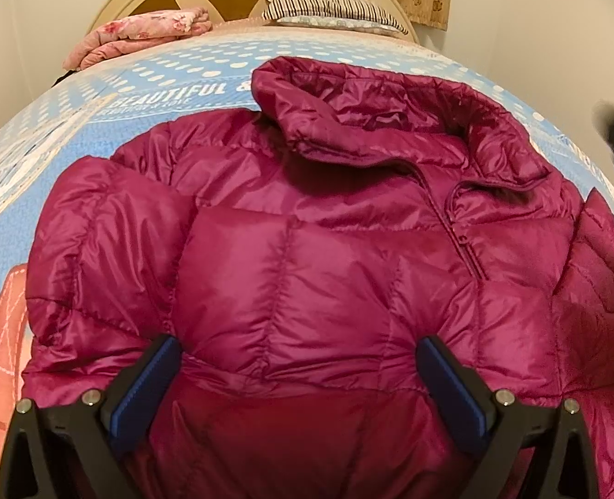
[request] Range to the spot at pixel x=524, y=320?
A: 17 centimeters B: 10 centimeters
[reply] B
[request] Distance of the spot at pixel x=334, y=332 relative to the spot at pixel x=345, y=453?
A: 30 centimeters B: 8 centimeters C: 4 centimeters D: 16 centimeters
[reply] C
[request] Could you figure out which of the spot at pixel x=483, y=136 and the spot at pixel x=345, y=453 is farther away?
A: the spot at pixel x=483, y=136 B: the spot at pixel x=345, y=453
[reply] A
[request] What depth would a depth sensor at the camera report for the spot at pixel x=66, y=236?
A: 17 centimeters B: 9 centimeters
[reply] B
[request] Compute the depth of the spot at pixel x=334, y=332 in camera coordinates.
A: 5 centimeters B: 10 centimeters
[reply] B
[request] please estimate depth for the spot at pixel x=175, y=344
A: 9 centimeters B: 15 centimeters C: 26 centimeters
[reply] A
